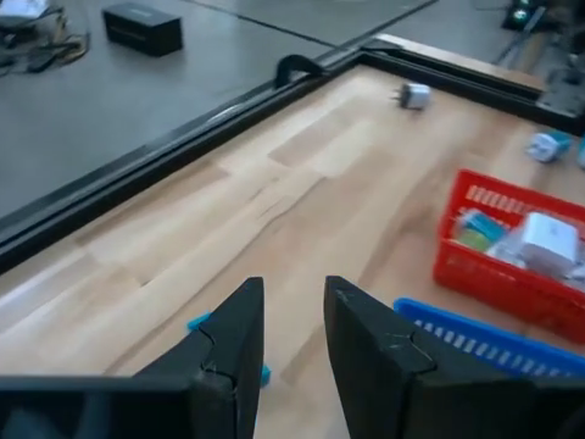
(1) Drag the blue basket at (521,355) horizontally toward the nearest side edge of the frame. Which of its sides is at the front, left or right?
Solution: right
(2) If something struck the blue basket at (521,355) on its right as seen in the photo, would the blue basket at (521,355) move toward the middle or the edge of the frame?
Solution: the middle
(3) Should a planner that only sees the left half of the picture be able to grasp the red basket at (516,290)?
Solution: no
